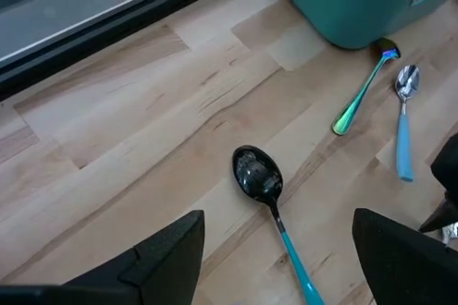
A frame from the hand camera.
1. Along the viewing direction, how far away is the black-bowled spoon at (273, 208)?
27 cm, roughly.
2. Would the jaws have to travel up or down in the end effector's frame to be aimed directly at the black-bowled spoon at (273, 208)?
It's down in the gripper's frame.
